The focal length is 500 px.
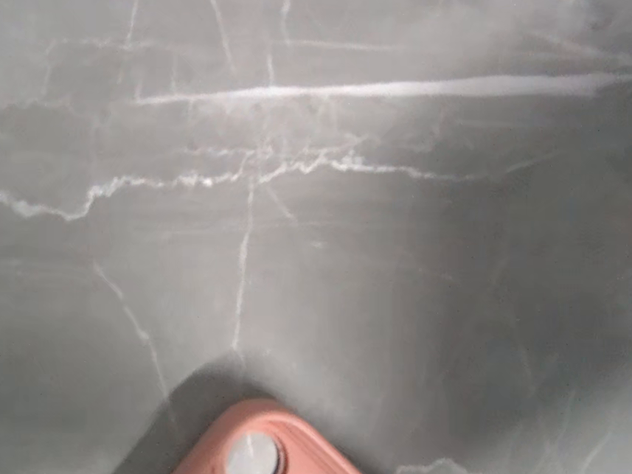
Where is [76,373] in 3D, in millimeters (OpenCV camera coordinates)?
(-53, 28, 99)

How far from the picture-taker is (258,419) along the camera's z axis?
4.36 inches

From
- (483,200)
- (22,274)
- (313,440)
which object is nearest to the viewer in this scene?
(22,274)

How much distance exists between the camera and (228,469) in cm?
10.9

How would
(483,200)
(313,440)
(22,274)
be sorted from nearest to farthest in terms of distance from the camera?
(22,274) → (313,440) → (483,200)

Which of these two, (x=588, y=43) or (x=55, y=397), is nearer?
(x=55, y=397)

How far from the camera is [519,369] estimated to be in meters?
0.148

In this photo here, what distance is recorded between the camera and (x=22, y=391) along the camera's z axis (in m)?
0.094

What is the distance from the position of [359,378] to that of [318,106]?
0.208 ft

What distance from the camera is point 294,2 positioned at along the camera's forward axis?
0.413 ft

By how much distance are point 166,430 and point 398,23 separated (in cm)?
10.9

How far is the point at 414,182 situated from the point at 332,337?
0.137 ft

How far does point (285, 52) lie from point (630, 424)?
135mm

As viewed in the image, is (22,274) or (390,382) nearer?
(22,274)

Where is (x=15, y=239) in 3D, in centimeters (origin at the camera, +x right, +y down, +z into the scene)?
(-6.5, 0.0, 9.6)

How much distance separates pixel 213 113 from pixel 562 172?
0.096 meters

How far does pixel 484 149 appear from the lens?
146mm

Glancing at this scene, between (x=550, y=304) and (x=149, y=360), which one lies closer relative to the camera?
(x=149, y=360)

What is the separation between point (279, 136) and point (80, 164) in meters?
0.047

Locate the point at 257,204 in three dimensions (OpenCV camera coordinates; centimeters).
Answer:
(-1.5, -0.7, 11.9)

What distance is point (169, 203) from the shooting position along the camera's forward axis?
0.362 ft

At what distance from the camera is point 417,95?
0.455ft

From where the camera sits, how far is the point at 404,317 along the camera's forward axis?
135mm
